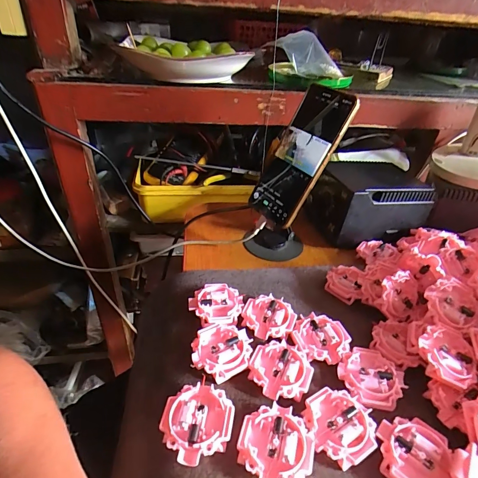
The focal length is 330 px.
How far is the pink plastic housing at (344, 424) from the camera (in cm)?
25.7
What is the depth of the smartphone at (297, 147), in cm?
40.8
